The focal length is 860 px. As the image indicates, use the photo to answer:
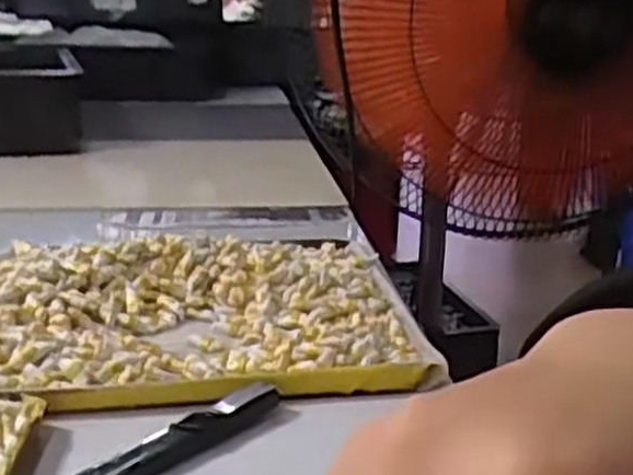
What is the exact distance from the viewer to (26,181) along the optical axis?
945 millimetres

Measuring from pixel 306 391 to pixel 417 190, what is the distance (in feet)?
1.46

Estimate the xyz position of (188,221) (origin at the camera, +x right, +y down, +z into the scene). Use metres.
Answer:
(-0.101, -0.012, 0.707)

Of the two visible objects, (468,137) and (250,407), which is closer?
(250,407)

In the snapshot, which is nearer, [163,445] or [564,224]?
[163,445]

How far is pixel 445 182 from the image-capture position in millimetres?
788

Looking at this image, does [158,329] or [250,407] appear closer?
[250,407]

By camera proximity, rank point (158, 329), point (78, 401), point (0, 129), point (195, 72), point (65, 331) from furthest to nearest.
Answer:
point (195, 72) > point (0, 129) > point (158, 329) > point (65, 331) > point (78, 401)

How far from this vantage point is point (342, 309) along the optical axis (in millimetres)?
458

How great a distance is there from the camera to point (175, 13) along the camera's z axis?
1.55m

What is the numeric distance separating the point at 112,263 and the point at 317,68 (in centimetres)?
30.9

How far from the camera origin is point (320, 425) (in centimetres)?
35.5

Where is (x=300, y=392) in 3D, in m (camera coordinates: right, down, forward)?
(-0.007, 0.070, 0.387)

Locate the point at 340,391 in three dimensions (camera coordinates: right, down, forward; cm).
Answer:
(1.1, 7.0, 38.8)

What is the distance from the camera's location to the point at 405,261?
7.564 ft

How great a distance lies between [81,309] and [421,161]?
1.311 ft

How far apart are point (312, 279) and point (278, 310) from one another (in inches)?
1.08

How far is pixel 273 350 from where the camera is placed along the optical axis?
42.7 cm

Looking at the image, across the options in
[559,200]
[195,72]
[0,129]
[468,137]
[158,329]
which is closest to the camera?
[158,329]

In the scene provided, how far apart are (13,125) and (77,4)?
2.107ft

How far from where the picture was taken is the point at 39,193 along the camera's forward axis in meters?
0.95

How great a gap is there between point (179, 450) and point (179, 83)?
1242 millimetres

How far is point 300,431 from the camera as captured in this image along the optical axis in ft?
1.13
